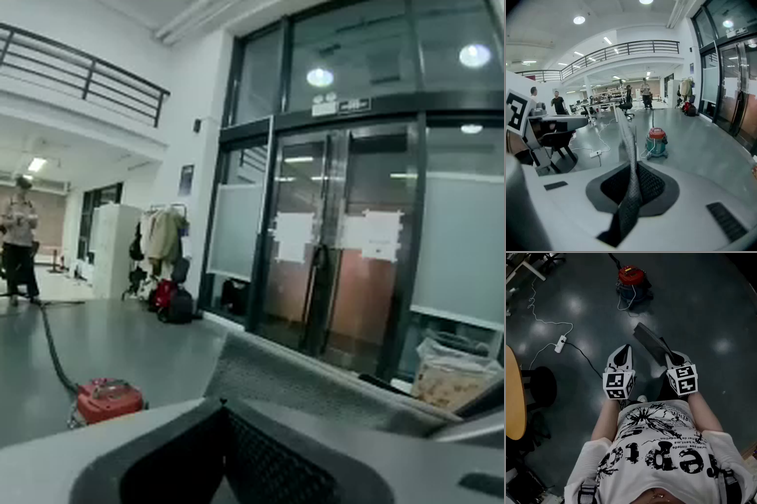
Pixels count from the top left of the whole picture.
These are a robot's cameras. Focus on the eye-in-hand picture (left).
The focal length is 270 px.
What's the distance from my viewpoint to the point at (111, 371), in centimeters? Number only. 171.2
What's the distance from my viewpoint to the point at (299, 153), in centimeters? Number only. 314.1
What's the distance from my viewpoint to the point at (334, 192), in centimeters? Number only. 284.3
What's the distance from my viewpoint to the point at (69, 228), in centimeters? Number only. 722.3
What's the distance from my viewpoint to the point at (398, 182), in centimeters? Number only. 245.7
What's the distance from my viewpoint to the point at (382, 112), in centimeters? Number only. 248.1
